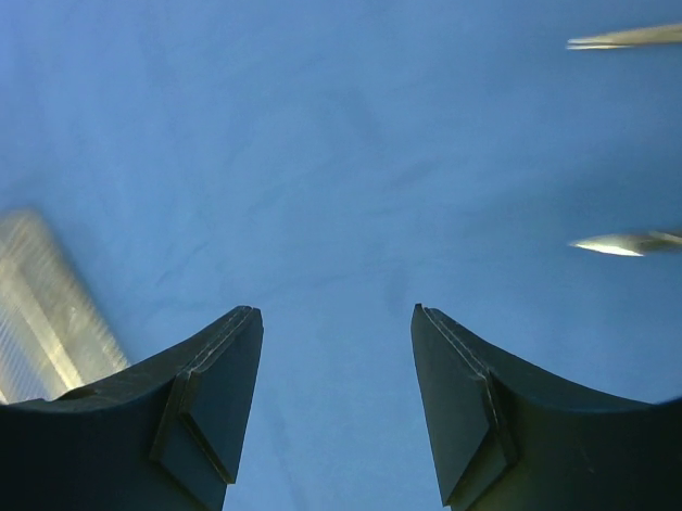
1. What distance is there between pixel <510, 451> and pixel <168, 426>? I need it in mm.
55 mm
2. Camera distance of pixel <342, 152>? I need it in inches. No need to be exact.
12 in
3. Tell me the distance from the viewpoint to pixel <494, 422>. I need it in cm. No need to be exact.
7 cm
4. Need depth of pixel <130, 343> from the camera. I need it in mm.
525 mm
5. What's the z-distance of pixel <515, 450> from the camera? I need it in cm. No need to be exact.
7 cm
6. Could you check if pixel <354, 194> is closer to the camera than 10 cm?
no
